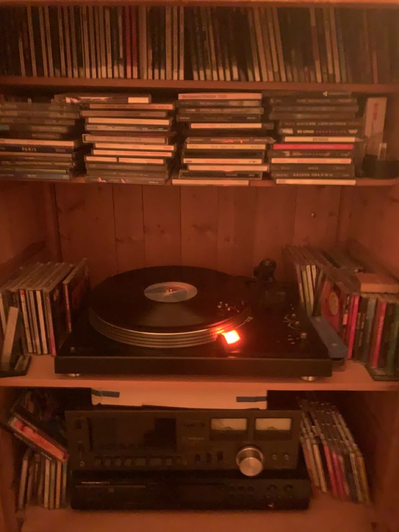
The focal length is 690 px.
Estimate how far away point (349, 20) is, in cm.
125.9
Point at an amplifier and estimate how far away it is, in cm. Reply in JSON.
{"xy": [191, 489], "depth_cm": 129.7}
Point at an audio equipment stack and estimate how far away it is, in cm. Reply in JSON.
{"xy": [187, 459], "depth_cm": 128.1}
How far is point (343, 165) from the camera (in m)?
1.237
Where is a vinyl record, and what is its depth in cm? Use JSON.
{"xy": [168, 305], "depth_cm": 125.3}
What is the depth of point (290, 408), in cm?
127.0
